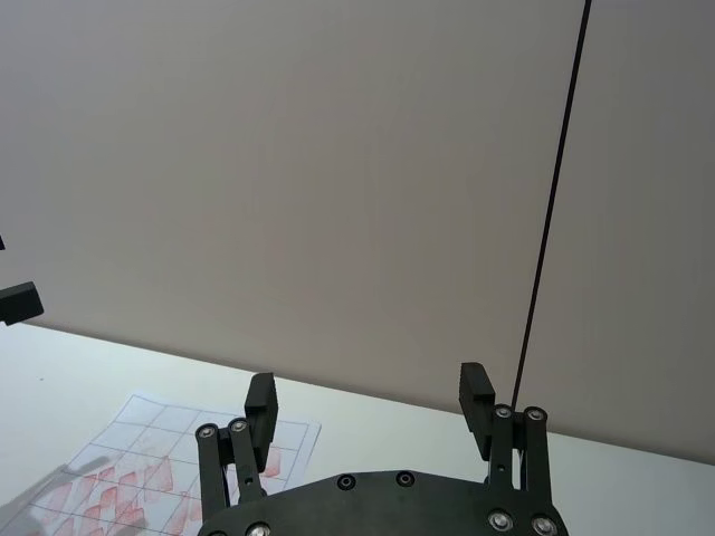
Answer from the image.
Operator: Tell me the distance from the camera to the spot at pixel [427, 220].
Robot: 38.9 cm
Operator: Tell me the distance from the camera to the spot at pixel [121, 173].
Robot: 47.5 cm
Operator: Tell me the distance from the camera to the spot at pixel [248, 430].
Robot: 14.0 cm
Operator: Tell me the distance from the camera to the spot at pixel [37, 269].
Robot: 58.4 cm
Operator: Tell me the distance from the camera to the spot at pixel [666, 317].
Robot: 35.7 cm
Operator: Tell me the distance from the camera to the spot at pixel [104, 140].
Robot: 46.4 cm
Operator: From the camera, how far is the spot at pixel [37, 171]?
Robot: 51.0 cm
Operator: What is the true 3D distance from the spot at pixel [104, 140] to the spot at pixel [37, 171]?
Robot: 11.8 cm
